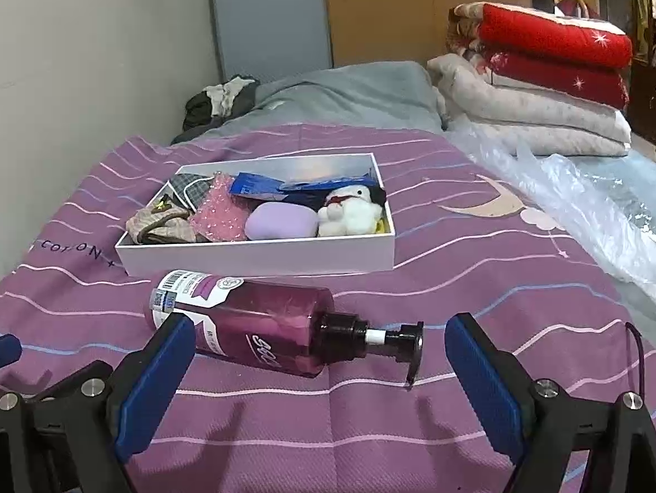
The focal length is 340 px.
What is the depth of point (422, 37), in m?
1.046
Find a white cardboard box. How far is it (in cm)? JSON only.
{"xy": [256, 257], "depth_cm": 28.9}
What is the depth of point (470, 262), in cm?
26.6
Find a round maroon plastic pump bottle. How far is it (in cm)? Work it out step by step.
Location: (256, 324)
Opposite edges: (280, 372), (291, 286)
Apparent span = sqrt((291 - 280)^2 + (372 - 286)^2) = 87 px
Physical span: about 5.4 cm
Depth = focal length * physical span / apparent span = 340 * 5.4 / 87 = 21.1 cm
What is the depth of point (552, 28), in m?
0.568
